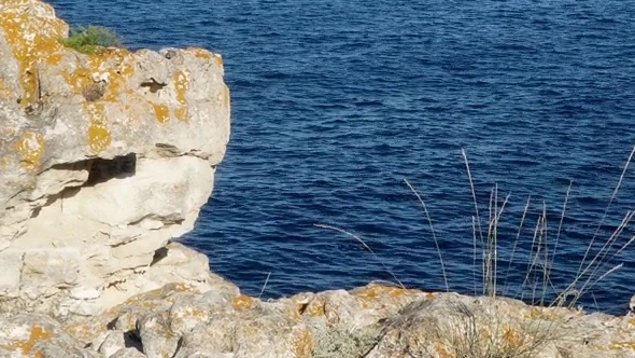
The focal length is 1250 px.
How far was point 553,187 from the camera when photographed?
154 ft

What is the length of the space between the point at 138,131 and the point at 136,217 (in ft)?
7.38

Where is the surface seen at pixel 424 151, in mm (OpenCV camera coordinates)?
(4312, -1131, 51597)

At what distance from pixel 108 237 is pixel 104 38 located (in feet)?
13.6

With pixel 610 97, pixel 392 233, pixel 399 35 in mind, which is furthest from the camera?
pixel 399 35

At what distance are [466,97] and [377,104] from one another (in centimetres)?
424

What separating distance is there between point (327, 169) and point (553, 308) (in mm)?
32927

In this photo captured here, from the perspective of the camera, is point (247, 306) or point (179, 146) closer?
point (247, 306)

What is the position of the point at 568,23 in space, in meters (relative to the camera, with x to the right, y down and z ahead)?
(14.49, -9.04, 74.02)

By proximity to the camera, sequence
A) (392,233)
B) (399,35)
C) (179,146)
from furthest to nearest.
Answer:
(399,35) > (392,233) > (179,146)

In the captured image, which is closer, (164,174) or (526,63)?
(164,174)

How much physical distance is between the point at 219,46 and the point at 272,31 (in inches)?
198

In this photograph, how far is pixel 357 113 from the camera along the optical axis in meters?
56.4

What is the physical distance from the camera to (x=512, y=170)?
159 ft

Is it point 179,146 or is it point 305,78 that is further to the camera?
point 305,78

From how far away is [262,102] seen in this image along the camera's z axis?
188 ft

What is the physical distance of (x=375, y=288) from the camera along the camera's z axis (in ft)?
69.3

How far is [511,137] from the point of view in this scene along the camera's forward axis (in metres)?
53.0

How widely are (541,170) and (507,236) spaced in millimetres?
6202

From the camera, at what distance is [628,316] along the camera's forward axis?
19995 mm

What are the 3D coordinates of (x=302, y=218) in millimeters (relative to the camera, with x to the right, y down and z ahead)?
(-537, 1407, 45511)

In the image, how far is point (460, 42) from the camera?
227ft

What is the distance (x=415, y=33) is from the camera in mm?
70972
